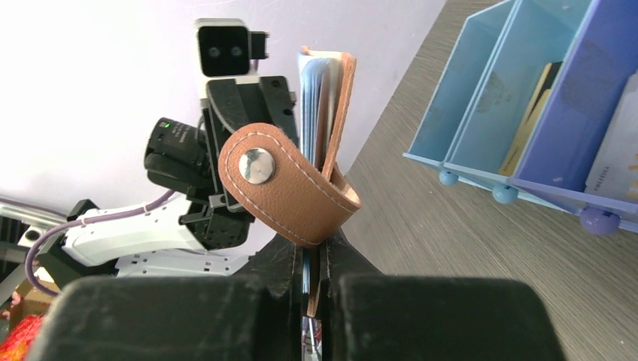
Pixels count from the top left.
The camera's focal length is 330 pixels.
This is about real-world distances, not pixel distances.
How far is the spot at pixel 381,185 to the spot at pixel 512,275?
28.4 centimetres
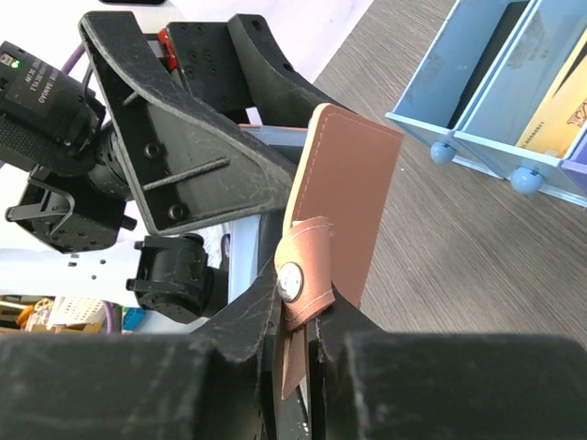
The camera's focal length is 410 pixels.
How far is the spot at pixel 469,78 to the spot at pixel 508,239?
14.3 centimetres
